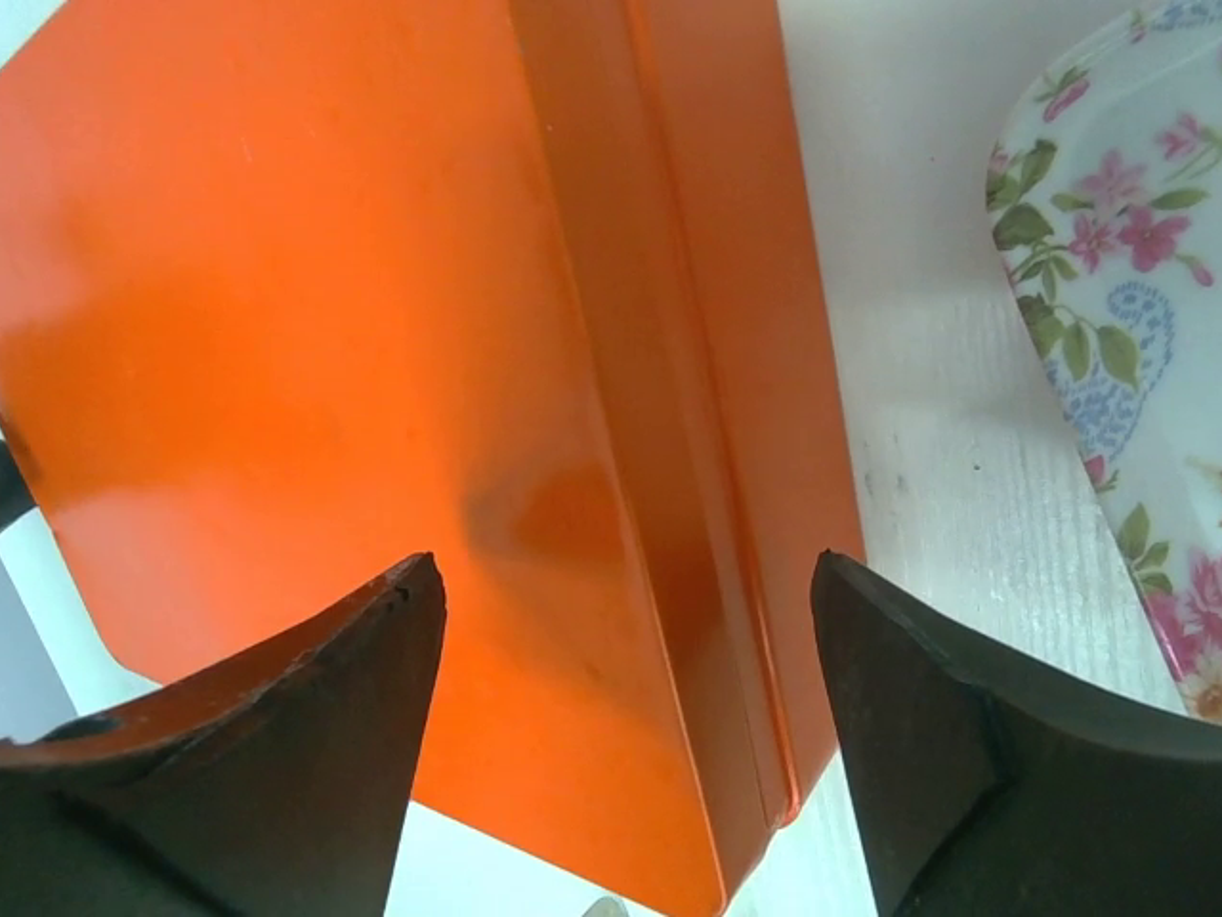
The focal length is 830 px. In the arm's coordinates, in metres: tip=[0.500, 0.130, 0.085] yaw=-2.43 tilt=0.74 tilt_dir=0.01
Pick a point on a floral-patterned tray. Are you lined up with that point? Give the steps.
Floral-patterned tray: pixel (1217, 182)
Spot straight below the gripper: (630, 564)
Error right in the image ≈ 0.072 m
Error up in the image ≈ 0.065 m
Image right, in the arm's axes = (cos(yaw), sin(yaw)) = (cos(-2.43), sin(-2.43)) = (-0.757, -0.653)
Image up, in the arm's axes = (-sin(yaw), cos(yaw)) = (0.653, -0.757)
Move = error right × image right + error up × image up = 0.072 × (-0.757, -0.653) + 0.065 × (0.653, -0.757) = (-0.012, -0.096) m
Target = tip + move = (0.500, 0.130) + (-0.012, -0.096) = (0.488, 0.034) m
Length of the move = √((-0.012)² + (-0.096)²) = 0.097 m
Lined up (within 0.02 m)? 0.097 ≥ 0.02, so no
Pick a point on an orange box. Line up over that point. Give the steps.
Orange box: pixel (369, 256)
Spot straight below the gripper: (630, 564)
Error right in the image ≈ -0.051 m
Error up in the image ≈ 0.051 m
Image right, in the arm's axes = (cos(yaw), sin(yaw)) = (cos(-2.43), sin(-2.43)) = (-0.757, -0.653)
Image up, in the arm's axes = (-sin(yaw), cos(yaw)) = (0.653, -0.757)
Move = error right × image right + error up × image up = -0.051 × (-0.757, -0.653) + 0.051 × (0.653, -0.757) = (0.072, -0.005) m
Target = tip + move = (0.500, 0.130) + (0.072, -0.005) = (0.572, 0.125) m
Length of the move = √(0.072² + (-0.005)²) = 0.072 m
Lined up to begin with (within 0.02 m)? 0.072 ≥ 0.02, so no
